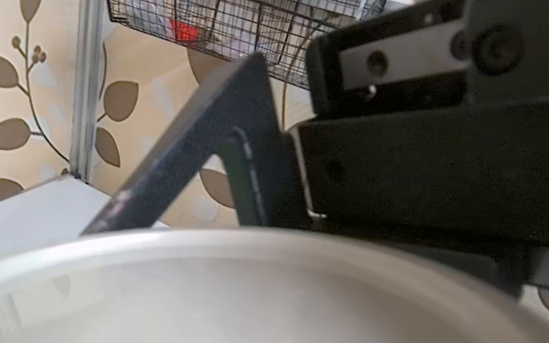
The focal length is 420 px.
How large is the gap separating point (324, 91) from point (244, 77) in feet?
0.089

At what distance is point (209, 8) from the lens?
24.65 inches

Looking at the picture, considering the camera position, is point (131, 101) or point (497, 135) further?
point (131, 101)

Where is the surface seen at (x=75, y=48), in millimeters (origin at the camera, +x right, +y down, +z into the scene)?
(-380, -214, 781)

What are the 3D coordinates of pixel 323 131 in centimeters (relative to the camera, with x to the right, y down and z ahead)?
(1.3, -0.9, 12.5)

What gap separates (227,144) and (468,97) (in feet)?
0.184

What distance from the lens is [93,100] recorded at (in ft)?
2.727

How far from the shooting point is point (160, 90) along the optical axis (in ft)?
2.618

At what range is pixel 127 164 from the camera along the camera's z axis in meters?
0.857

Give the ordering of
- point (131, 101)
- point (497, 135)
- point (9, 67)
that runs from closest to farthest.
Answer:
point (497, 135), point (9, 67), point (131, 101)

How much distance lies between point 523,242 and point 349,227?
42 mm

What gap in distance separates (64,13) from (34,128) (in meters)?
0.196

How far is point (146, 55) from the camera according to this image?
0.791m

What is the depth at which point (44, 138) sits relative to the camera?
76.1cm

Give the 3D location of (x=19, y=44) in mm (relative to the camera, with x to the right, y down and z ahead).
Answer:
(-418, -194, 660)

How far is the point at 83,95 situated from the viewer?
0.816m

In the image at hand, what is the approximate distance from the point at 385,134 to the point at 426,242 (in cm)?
2.8

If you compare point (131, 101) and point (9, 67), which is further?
point (131, 101)

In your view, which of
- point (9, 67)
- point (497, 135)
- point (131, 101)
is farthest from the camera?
point (131, 101)

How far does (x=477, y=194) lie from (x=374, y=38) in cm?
4.5

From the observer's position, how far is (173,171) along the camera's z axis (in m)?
0.102

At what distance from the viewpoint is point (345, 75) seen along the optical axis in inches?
5.03
